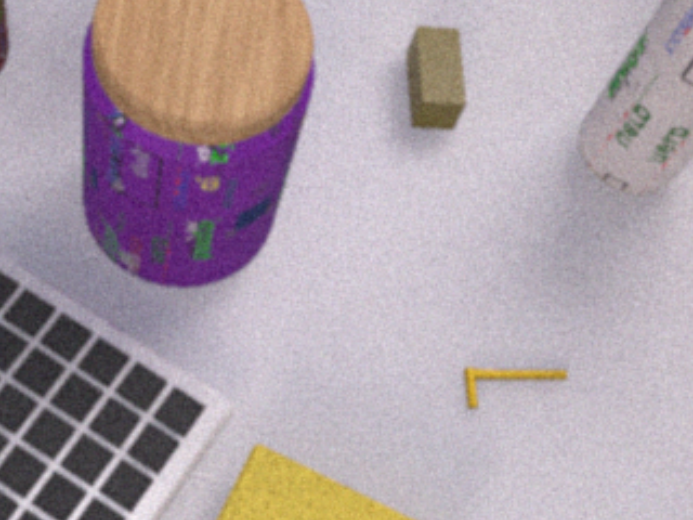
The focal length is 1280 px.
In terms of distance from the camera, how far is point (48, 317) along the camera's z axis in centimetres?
53.1

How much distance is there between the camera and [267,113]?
45.5 centimetres

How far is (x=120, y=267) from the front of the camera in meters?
0.558

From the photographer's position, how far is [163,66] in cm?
45.3

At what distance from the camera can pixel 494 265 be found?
0.601m

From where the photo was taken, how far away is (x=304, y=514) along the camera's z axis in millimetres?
503
